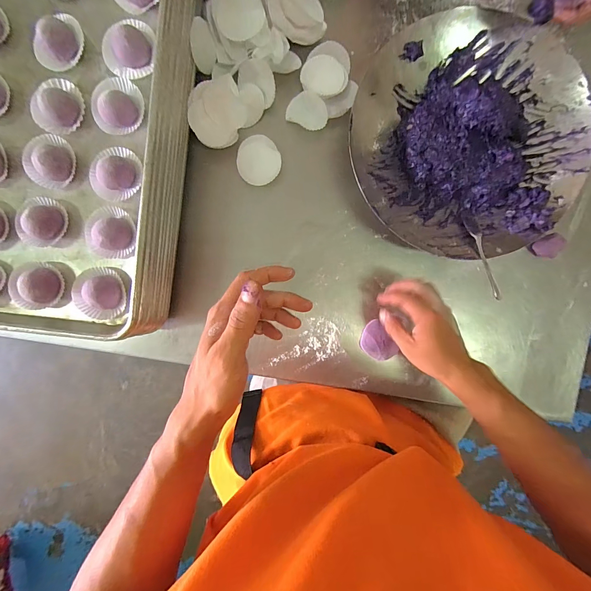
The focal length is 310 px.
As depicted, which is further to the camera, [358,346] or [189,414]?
[358,346]

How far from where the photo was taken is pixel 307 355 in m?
0.477

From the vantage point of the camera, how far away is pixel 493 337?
0.487 m

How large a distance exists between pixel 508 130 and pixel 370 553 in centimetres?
48.6

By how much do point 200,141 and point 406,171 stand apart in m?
0.292

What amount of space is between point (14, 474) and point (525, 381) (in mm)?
1880

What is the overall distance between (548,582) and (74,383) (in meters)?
1.536

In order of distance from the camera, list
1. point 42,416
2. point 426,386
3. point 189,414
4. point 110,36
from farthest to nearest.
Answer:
point 42,416, point 426,386, point 110,36, point 189,414

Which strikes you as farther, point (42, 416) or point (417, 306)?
point (42, 416)

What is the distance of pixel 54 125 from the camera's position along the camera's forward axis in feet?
1.162

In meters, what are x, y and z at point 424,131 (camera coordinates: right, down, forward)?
(0.172, -0.218, 0.413)

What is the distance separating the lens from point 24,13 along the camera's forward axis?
363 mm

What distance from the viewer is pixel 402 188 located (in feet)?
1.453

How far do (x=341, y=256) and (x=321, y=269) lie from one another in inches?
1.38

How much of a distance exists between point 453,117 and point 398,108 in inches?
2.97

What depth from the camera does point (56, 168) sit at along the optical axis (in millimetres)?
352

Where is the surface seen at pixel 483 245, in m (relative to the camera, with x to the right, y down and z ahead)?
(0.253, -0.067, 0.419)

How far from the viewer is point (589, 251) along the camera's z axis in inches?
18.46

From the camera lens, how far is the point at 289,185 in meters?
0.449

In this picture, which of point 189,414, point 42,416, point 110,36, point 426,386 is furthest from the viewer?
point 42,416

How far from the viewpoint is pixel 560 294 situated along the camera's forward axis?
1.575 ft

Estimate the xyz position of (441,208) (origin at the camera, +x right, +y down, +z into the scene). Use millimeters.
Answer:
(209, -124, 446)

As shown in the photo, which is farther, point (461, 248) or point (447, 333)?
point (461, 248)
